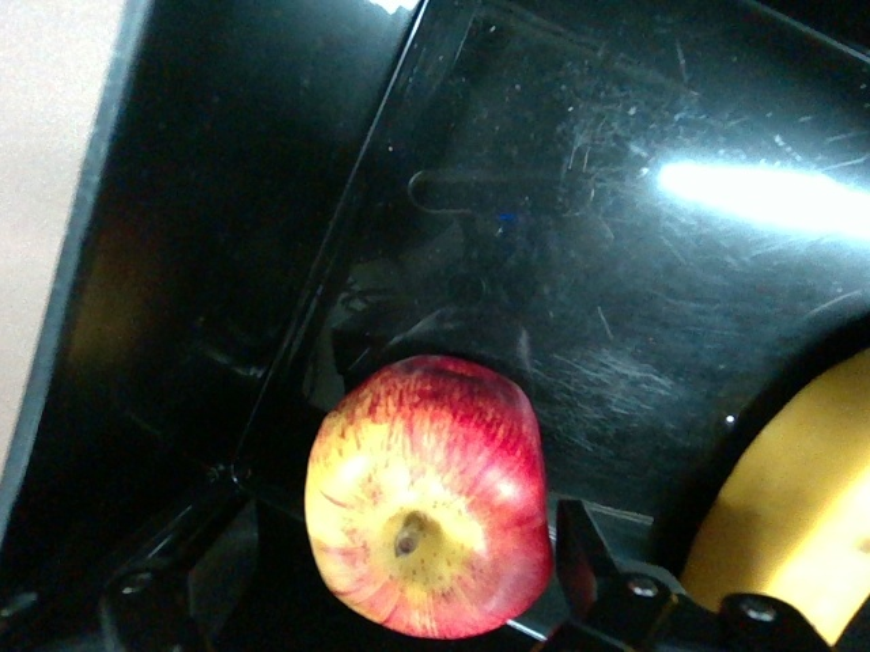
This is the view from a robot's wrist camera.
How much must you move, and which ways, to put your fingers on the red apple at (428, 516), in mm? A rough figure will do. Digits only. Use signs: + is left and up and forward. [-8, +21, -37]
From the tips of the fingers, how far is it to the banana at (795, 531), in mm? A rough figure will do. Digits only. 110
